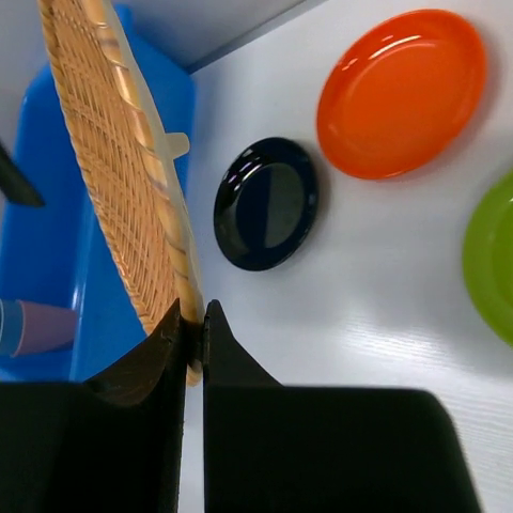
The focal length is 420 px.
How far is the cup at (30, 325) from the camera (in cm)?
63.0
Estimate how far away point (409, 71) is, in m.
0.365
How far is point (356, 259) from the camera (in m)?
0.383
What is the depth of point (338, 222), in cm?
40.3
